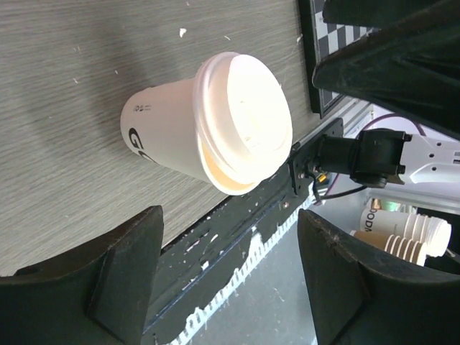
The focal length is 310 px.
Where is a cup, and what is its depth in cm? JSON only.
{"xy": [205, 123], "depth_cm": 18.0}
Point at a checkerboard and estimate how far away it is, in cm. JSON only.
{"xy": [326, 37], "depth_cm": 48.1}
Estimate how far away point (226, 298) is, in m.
0.41
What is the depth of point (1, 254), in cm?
20.9
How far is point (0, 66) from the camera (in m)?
0.19
